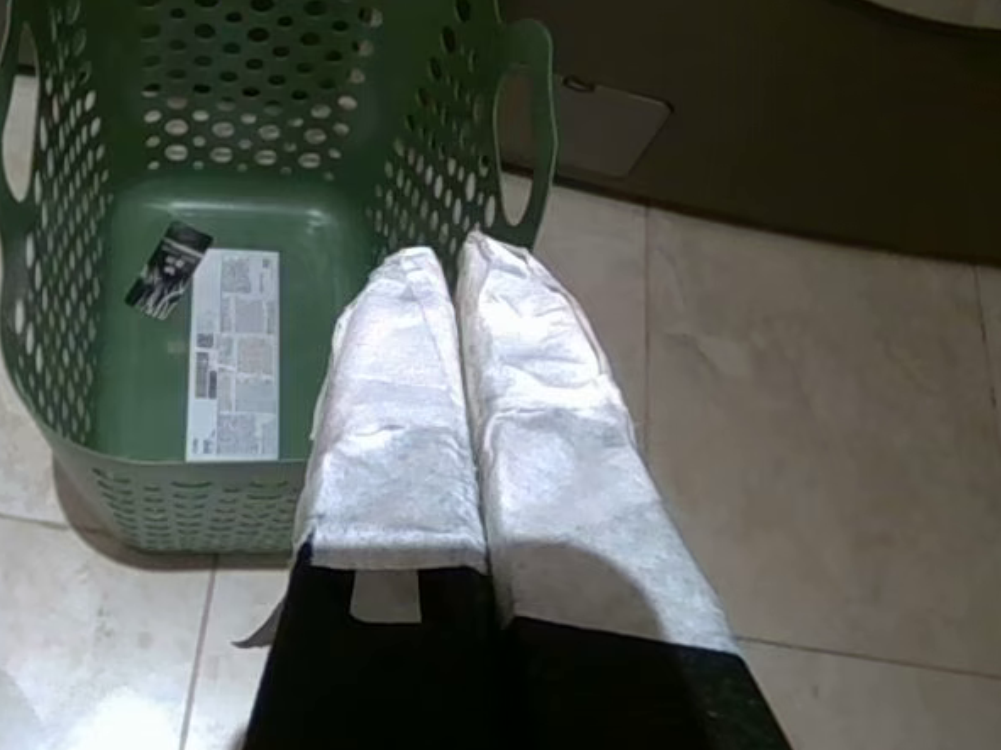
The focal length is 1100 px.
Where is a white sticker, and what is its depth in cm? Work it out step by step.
Position in the image: (236, 352)
Edge pixels: (188, 355), (280, 355)
Size in the image = 280 - 188 = 92 px
True size ≈ 7.4 cm
Distance from the camera = focal length × true size / size in the image = 1100 × 7.4 / 92 = 88.5 cm
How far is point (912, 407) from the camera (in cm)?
97.2
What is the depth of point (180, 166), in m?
0.92
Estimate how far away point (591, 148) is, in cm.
95.1
